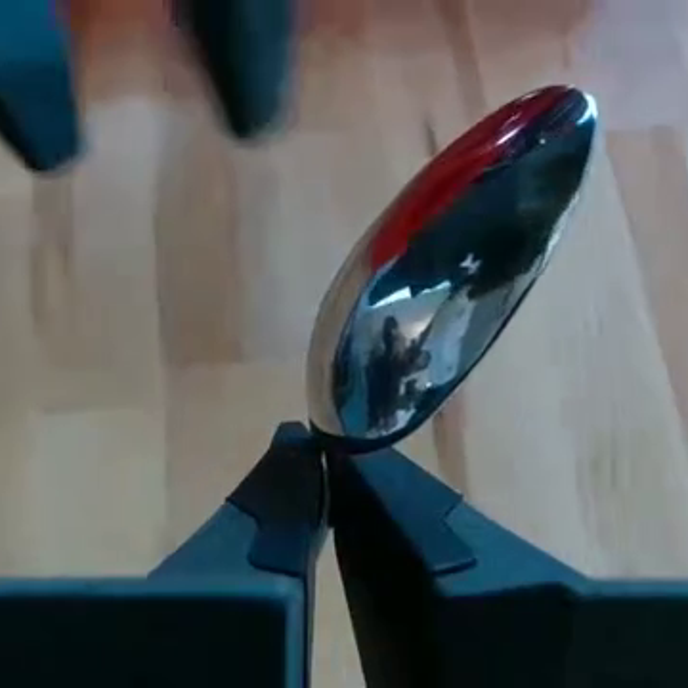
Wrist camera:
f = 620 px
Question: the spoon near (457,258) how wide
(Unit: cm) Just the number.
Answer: 2.2

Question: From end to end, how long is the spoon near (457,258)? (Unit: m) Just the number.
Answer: 0.056

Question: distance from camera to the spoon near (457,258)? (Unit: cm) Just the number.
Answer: 8.0

